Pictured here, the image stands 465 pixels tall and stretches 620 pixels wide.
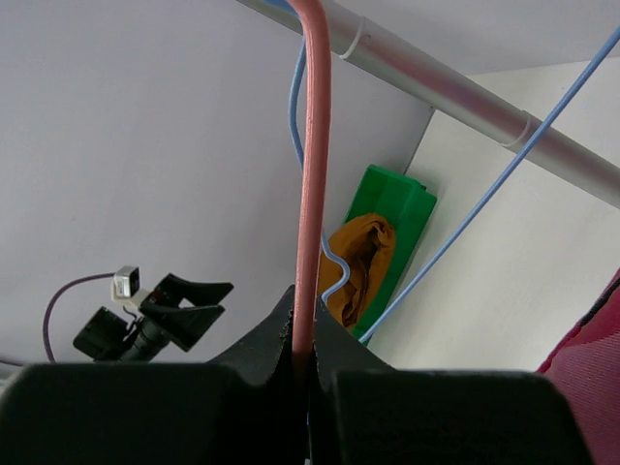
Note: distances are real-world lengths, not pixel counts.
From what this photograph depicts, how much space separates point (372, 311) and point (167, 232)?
0.498m

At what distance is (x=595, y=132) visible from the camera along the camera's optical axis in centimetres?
45.5

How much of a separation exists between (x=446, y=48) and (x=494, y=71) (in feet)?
0.313

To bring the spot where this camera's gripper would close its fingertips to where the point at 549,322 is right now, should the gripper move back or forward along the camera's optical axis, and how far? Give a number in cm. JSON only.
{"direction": "forward", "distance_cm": 28.6}

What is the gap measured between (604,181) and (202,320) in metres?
0.526

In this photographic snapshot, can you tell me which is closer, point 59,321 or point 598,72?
point 598,72

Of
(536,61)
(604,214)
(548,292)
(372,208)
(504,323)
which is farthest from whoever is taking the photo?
(372,208)

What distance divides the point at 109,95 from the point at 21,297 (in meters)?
0.506

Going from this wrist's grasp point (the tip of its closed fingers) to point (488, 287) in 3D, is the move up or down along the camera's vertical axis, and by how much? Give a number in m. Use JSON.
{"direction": "down", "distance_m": 0.053}

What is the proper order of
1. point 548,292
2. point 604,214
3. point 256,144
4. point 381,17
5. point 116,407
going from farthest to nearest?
point 256,144 → point 381,17 → point 548,292 → point 604,214 → point 116,407

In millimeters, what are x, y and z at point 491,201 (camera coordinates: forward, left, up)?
(580, -279, 52)

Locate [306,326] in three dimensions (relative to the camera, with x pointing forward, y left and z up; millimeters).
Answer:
(95, 1, -23)

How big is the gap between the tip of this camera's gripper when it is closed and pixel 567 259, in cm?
42.0

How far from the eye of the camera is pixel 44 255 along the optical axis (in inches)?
32.98

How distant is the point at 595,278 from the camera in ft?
1.320

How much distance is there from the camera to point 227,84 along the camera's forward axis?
2.631ft

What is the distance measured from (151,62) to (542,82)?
707 millimetres

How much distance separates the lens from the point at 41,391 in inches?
1.27

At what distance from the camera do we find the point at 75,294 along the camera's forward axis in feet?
2.892

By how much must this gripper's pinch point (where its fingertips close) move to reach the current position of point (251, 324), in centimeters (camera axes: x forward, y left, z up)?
(85.0, 15.0, -21.2)

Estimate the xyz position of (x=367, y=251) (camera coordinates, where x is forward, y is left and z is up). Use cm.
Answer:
(71.9, -10.9, -2.9)

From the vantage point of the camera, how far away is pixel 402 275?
0.741 m

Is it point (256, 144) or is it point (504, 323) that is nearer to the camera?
point (504, 323)

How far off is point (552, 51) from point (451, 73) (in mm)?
438

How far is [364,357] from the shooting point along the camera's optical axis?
80 millimetres

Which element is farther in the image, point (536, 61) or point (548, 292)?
point (536, 61)

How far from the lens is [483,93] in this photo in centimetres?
21.0
